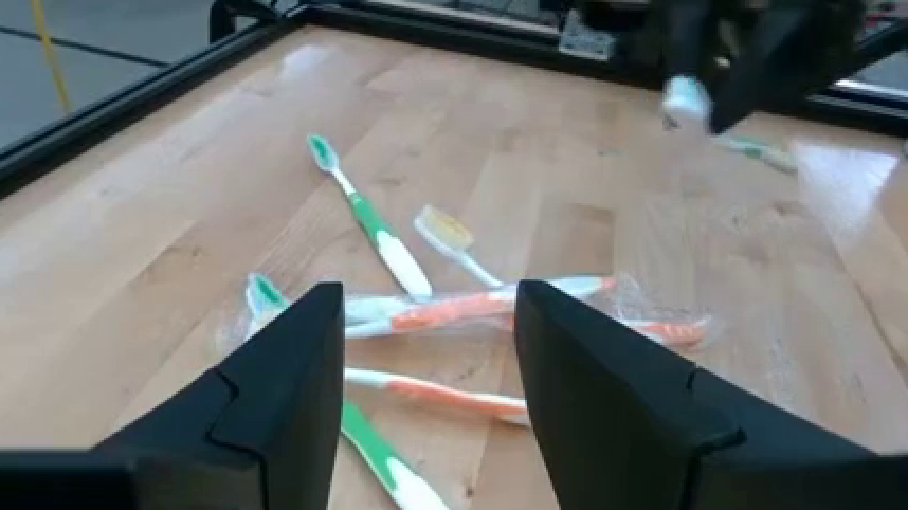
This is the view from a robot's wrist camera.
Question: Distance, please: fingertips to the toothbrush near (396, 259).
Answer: 27.2 cm

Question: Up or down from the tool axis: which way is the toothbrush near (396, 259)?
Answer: down

